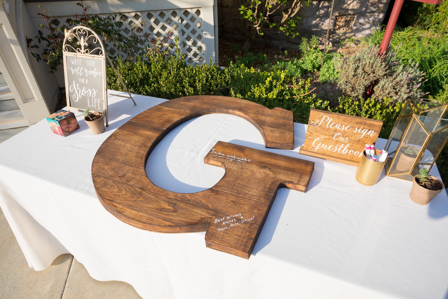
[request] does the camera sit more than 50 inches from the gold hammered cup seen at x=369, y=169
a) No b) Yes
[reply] a
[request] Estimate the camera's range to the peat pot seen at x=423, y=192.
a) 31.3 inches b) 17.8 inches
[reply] a
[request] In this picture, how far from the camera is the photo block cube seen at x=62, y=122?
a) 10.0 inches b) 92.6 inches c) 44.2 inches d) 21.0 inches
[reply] c
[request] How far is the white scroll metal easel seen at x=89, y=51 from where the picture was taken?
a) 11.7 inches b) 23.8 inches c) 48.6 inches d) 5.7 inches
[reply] c
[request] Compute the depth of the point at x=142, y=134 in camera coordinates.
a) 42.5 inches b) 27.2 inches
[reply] a
